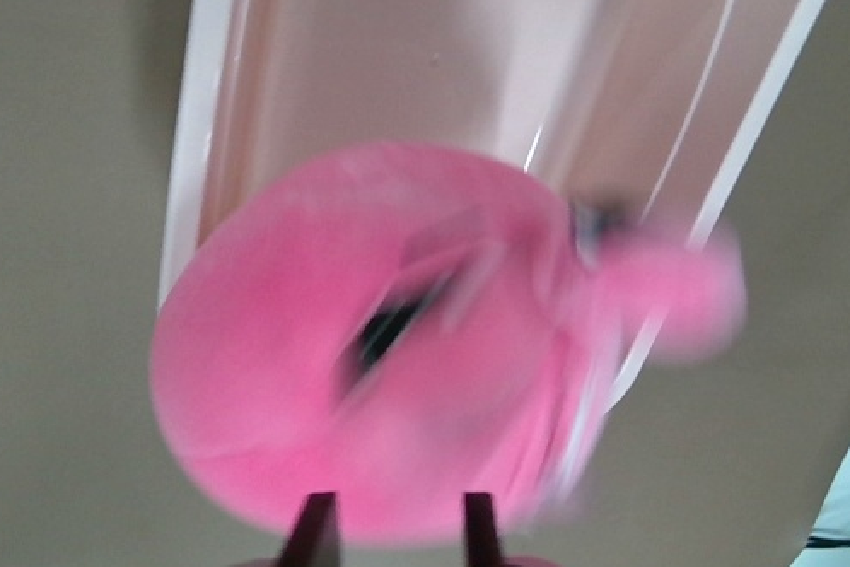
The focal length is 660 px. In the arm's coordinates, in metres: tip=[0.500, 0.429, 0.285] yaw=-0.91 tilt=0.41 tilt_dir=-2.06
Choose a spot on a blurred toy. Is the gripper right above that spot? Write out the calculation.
Blurred toy: at (388, 352)
Going straight down, the gripper lands at: (396, 508)
Gap right in the picture ≈ 0.003 m
Gap up in the picture ≈ 0.025 m
Picture right, in the arm's axes = (cos(yaw), sin(yaw)) = (cos(-0.91), sin(-0.91)) = (0.614, -0.790)
Picture up, in the arm's axes = (-sin(yaw), cos(yaw)) = (0.790, 0.614)
Move = gap right × picture right + gap up × picture up = 0.003 × (0.614, -0.790) + 0.025 × (0.790, 0.614) = (0.022, 0.013) m
Target = tip + move = (0.500, 0.429) + (0.022, 0.013) = (0.522, 0.442) m
Distance to move = √(0.022² + 0.013²) = 0.026 m
Lined up (within 0.02 m)? 0.026 ≥ 0.02, so no
